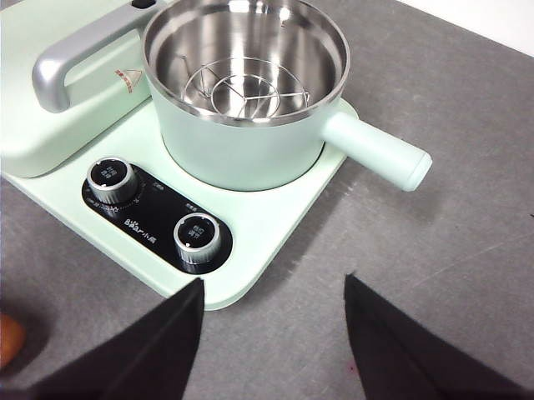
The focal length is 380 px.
What's the camera depth reading for the silver handle at x=52, y=66? Use a full sentence.
=> Seen from the camera, the silver handle at x=52, y=66 lies at a depth of 280 millimeters.
How much up or down, in gripper terms, separates the jaws' aim from the mint-green steamer pot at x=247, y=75? Use a full sentence.
=> To line the gripper up with the mint-green steamer pot in its own frame, it must move 53 millimeters up.
How much lateral travel brings the tool tip in line with the silver handle at x=52, y=66? Use a full sentence.
=> The lateral shift required before the jaws line up with the silver handle at x=52, y=66 is 164 millimeters to the left.
vertical distance from gripper axis to the silver handle at x=52, y=66 (gripper frame)? Use a full sentence.
=> The up/down move of the end effector in its own frame that lines it up with the silver handle at x=52, y=66 is 63 millimeters up.
